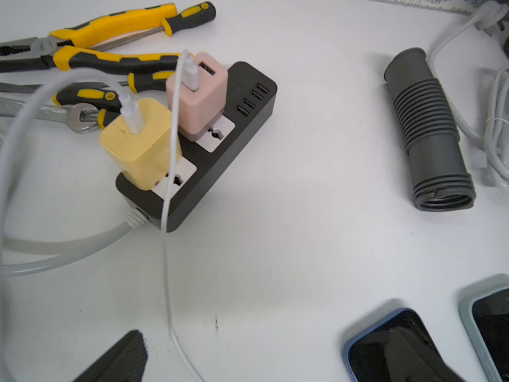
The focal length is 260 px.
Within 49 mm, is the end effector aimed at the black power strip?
No
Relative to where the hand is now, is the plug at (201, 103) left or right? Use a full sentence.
Aligning the TCP with the plug at (201, 103) requires a shift to the left.
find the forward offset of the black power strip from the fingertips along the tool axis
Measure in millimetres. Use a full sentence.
Counting only the direction the gripper points, the black power strip is ahead of the jaw tips by 183 mm.
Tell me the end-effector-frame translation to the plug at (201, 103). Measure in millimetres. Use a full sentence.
Using the gripper's own axes, the move from the fingertips to the plug at (201, 103) is 43 mm to the left, 64 mm up and 113 mm forward.
